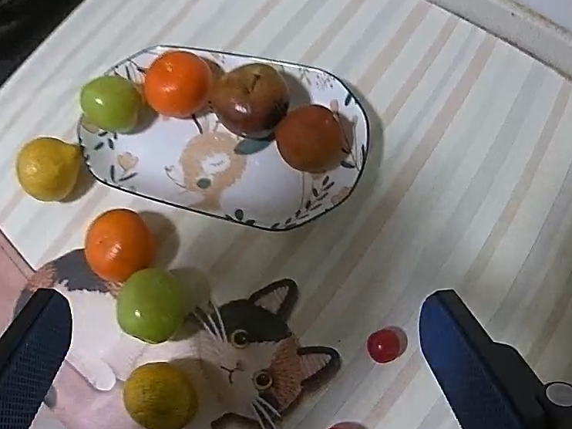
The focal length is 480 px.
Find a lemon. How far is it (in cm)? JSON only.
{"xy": [48, 169], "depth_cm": 41.3}
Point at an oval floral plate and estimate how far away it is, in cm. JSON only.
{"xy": [309, 207], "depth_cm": 38.8}
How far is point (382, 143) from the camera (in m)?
0.416
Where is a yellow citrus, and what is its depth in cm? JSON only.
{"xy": [160, 396], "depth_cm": 31.3}
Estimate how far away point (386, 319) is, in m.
0.355
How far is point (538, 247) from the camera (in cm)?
34.8
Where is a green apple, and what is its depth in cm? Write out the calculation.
Position in the image: (153, 304)
Opposite edges: (119, 288), (185, 321)
Span in the image = √((185 − 119)² + (321 − 288)²) = 74 px
True span ≈ 5.7 cm
Depth = focal length × true span ÷ span in the image = 480 × 5.7 ÷ 74 = 37.0 cm
